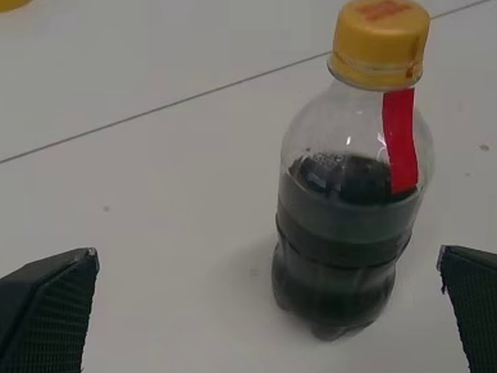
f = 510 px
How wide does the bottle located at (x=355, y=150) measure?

58 millimeters

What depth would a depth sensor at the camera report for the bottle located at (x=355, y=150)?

184 millimeters

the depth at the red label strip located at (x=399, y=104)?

167 millimeters

